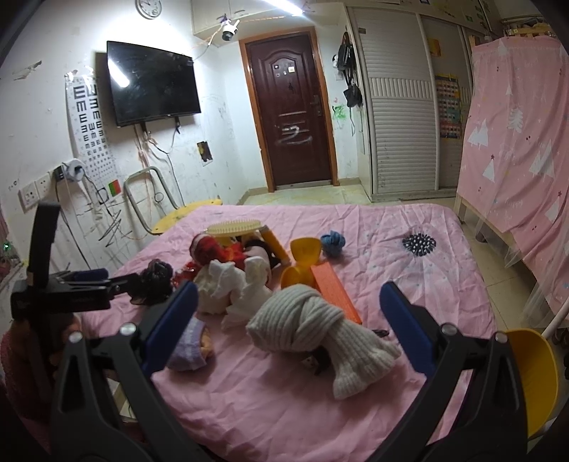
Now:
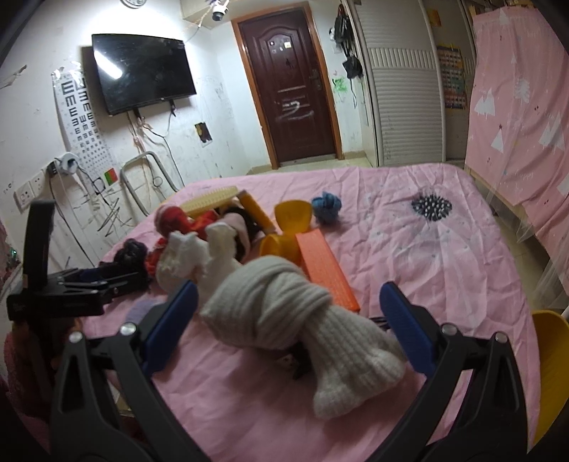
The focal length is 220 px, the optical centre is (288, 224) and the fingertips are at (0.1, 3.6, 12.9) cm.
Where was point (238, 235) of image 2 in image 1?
[267, 266]
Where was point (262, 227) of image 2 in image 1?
[280, 258]
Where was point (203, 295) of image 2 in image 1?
[238, 311]
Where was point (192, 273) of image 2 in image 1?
[228, 294]
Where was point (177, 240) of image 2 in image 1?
[217, 268]
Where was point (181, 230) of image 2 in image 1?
[219, 259]
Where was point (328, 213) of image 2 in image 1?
[334, 249]
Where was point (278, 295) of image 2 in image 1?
[311, 312]
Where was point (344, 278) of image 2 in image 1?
[350, 301]
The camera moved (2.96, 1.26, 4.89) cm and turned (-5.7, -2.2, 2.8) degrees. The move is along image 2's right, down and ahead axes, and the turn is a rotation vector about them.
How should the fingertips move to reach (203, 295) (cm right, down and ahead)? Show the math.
In image 1: (238, 311)
Lens distortion: too large to triangulate
Depth ≈ 15.3 cm
Right of the camera ≈ -6.5 cm
Down from the camera ≈ 5.4 cm
From the fingertips = (right, down, depth) - fingertips = (-6.5, 5.4, 15.3) - (0.1, 3.6, 12.9) = (-6.6, 1.8, 2.4) cm
Would closing now pinch that exact spot? no
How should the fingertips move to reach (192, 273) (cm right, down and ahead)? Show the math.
In image 1: (228, 294)
Lens distortion: too large to triangulate
Depth ≈ 16.3 cm
Right of the camera ≈ -7.8 cm
Down from the camera ≈ 4.0 cm
From the fingertips = (right, down, depth) - fingertips = (-7.8, 4.0, 16.3) - (0.1, 3.6, 12.9) = (-7.9, 0.4, 3.4) cm
Would closing now pinch that exact spot? no
